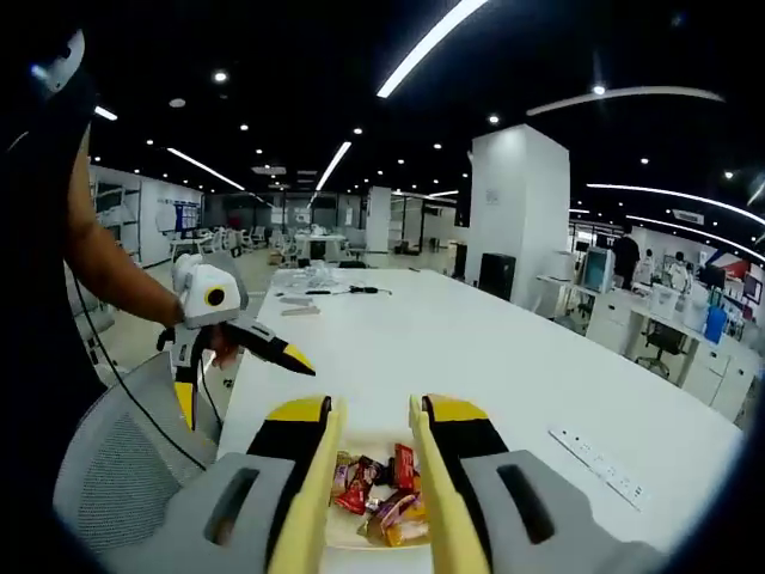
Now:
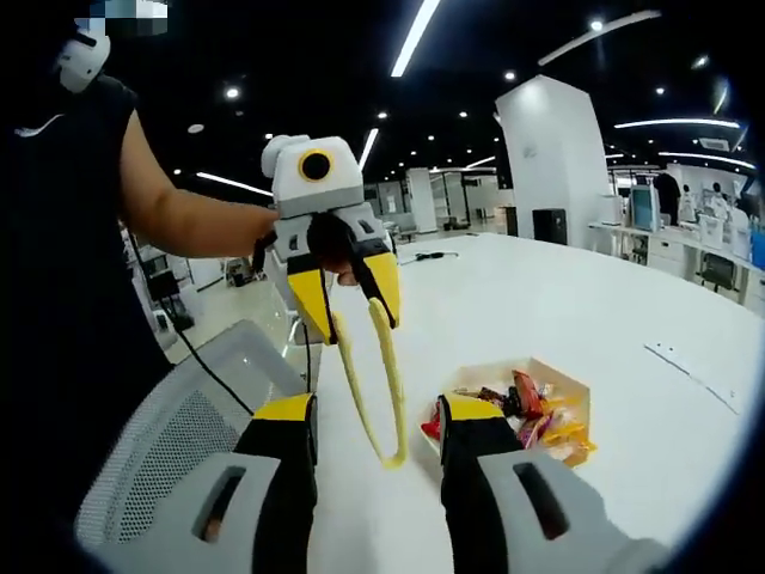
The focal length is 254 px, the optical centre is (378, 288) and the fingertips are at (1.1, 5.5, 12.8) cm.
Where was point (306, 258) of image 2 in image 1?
[187, 370]
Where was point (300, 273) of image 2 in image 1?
[181, 382]
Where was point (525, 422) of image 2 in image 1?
[393, 494]
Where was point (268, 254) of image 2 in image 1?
[166, 348]
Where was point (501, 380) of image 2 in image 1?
[383, 450]
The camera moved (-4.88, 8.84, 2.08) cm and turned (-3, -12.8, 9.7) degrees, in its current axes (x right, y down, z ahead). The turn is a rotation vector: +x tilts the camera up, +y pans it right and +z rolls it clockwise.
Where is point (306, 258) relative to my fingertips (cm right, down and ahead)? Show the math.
Same point in image 1: (187, 370)
Lens distortion: too large to triangulate
Estimated depth ≈ 15.8 cm
Right of the camera ≈ -4.7 cm
Down from the camera ≈ -1.9 cm
Offset = (right, down, depth) − fingertips = (-4.7, -1.9, 15.8) − (1.1, 5.5, 12.8) = (-5.8, -7.4, 3.0) cm
Between the fingers? no
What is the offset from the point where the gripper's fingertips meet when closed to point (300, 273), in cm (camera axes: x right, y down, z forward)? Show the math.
Same point in image 1: (181, 382)
Lens distortion: too large to triangulate
Estimated depth ≈ 14.6 cm
Right of the camera ≈ -4.7 cm
Down from the camera ≈ -0.9 cm
Offset = (right, down, depth) − fingertips = (-4.7, -0.9, 14.6) − (1.1, 5.5, 12.8) = (-5.8, -6.4, 1.8) cm
Between the fingers? no
